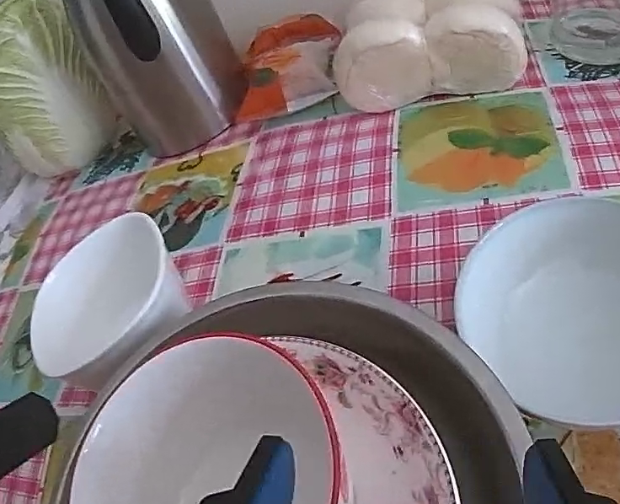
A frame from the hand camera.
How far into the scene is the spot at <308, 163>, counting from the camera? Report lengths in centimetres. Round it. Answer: 39 cm
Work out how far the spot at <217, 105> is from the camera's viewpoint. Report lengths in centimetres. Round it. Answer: 47 cm
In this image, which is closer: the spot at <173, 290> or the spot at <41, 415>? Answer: The spot at <41, 415>
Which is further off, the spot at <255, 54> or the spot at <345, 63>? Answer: The spot at <255, 54>
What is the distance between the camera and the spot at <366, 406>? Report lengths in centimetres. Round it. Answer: 21 cm
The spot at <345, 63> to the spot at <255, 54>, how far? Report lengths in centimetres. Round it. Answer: 15 cm
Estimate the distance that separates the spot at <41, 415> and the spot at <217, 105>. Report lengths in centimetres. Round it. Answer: 37 cm
